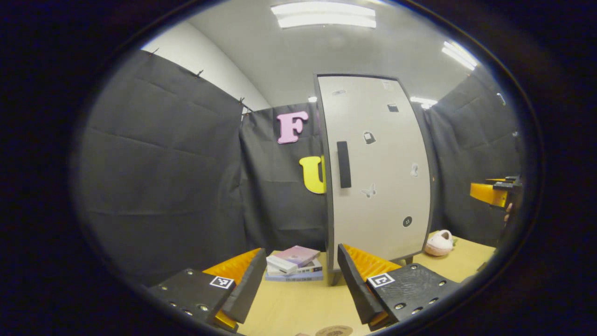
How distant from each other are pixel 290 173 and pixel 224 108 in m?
0.845

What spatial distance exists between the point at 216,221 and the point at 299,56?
258.0 cm

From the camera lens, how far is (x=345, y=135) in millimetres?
444

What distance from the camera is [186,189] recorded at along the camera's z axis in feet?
2.126

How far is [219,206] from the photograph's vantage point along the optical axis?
0.866 metres

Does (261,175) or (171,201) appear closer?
(171,201)

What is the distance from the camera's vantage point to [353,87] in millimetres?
468

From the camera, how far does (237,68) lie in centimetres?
173.7

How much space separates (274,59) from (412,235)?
8.889 feet

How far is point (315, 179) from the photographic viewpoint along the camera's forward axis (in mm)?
1051

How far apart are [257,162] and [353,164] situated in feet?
2.822

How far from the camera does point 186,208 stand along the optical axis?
0.618m

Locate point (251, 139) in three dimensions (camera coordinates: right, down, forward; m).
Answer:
(-0.406, -0.295, 1.221)

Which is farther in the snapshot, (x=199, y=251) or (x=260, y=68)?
(x=260, y=68)

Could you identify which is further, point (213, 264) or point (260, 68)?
point (260, 68)

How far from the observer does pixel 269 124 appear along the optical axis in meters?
1.282

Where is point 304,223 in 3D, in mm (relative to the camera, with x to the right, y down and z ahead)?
(43, 424, 972)
